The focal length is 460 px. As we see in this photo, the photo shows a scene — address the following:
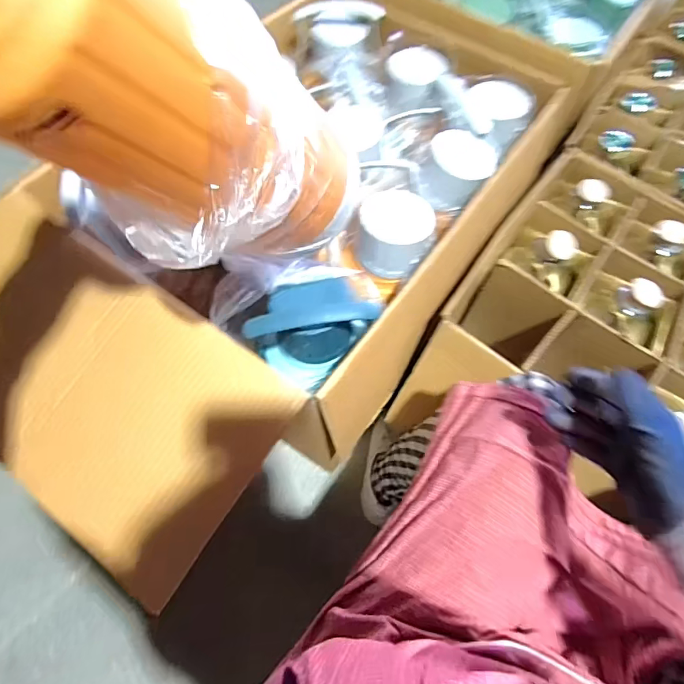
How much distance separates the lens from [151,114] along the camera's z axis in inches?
10.42

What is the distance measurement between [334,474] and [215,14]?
31.03 inches

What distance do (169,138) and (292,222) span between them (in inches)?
6.00

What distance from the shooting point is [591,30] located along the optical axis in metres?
0.809

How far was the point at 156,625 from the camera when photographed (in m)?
0.791

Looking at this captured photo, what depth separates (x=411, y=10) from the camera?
2.700 feet

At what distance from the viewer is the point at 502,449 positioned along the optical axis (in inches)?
17.85

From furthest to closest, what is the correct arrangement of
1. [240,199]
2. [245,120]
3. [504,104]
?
[504,104]
[240,199]
[245,120]

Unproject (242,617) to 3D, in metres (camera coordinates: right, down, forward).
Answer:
(-0.161, 0.455, 0.801)

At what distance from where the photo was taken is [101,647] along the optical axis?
2.632 ft

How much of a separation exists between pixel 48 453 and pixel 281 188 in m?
0.399

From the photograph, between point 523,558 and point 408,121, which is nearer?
point 523,558

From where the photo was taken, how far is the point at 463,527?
439 mm

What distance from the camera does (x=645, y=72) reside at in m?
0.924

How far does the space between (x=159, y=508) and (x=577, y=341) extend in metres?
0.630

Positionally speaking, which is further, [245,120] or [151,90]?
[245,120]

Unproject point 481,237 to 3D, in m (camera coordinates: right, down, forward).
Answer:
(0.216, -0.162, 0.682)

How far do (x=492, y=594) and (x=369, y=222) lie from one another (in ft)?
1.504

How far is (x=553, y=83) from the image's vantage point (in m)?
0.737

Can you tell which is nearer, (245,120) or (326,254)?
(245,120)

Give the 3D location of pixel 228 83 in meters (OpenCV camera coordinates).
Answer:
(-0.070, -0.161, 0.282)

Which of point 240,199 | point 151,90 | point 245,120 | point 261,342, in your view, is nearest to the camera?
point 151,90

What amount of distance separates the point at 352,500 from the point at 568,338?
50.8cm
